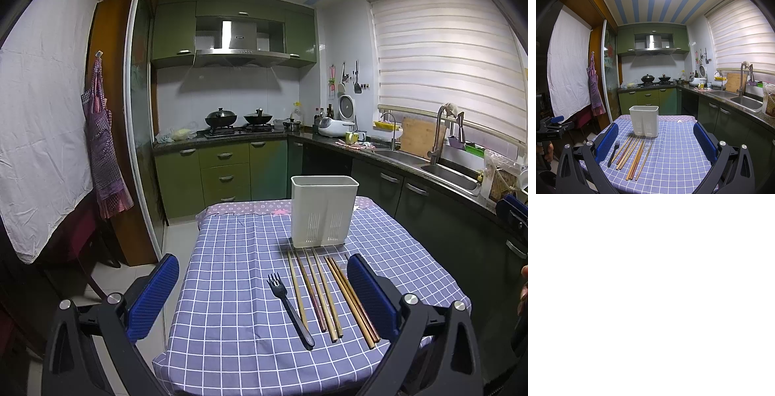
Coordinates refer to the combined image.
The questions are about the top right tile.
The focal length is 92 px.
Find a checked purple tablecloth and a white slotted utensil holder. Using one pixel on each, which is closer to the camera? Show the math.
Checked purple tablecloth: at (678, 149), depth ≈ 35.8 cm
White slotted utensil holder: at (644, 120), depth ≈ 44.4 cm
Compare the depths: 35.8 < 44.4
Closer to the camera: checked purple tablecloth
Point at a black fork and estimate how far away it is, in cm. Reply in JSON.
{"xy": [613, 153], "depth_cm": 33.9}
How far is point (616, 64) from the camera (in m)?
1.892
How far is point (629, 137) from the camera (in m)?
0.464
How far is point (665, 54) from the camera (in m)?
2.256
